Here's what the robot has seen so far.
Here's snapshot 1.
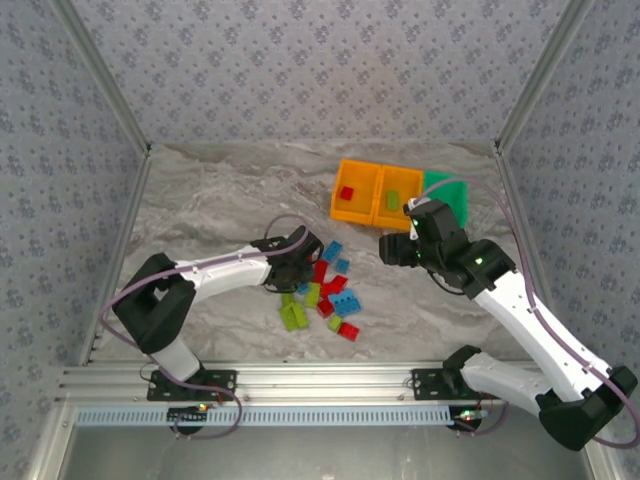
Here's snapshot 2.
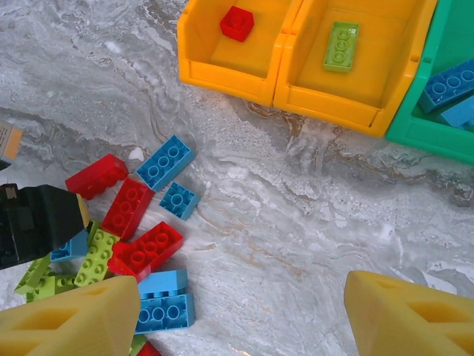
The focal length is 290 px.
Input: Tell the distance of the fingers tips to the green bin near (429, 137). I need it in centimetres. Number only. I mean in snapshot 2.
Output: 26.6
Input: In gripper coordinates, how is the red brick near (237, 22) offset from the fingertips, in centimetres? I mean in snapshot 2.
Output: left: 0.1, up: 9.5, forward: 34.8
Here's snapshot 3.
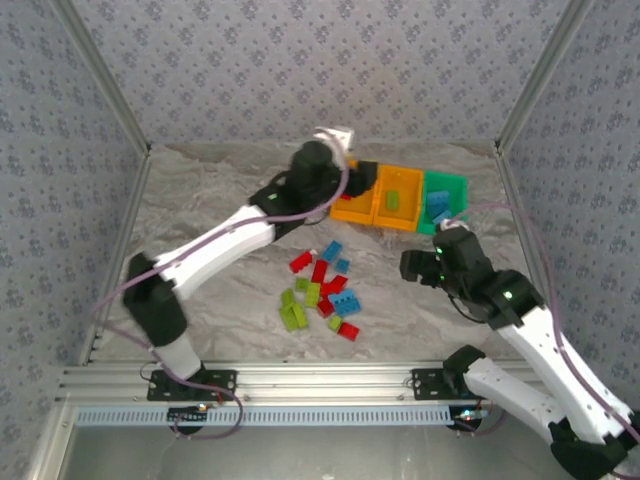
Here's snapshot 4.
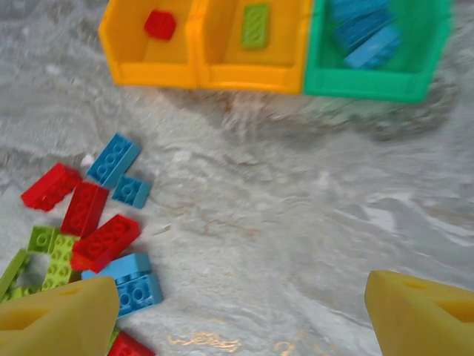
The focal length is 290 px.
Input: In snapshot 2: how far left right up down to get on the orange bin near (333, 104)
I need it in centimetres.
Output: right: 9.8, up: 1.5
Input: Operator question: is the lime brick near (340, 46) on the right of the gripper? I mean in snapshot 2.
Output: yes
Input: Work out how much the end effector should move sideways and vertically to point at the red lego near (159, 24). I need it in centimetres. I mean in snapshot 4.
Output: left: 10.8, up: 9.4
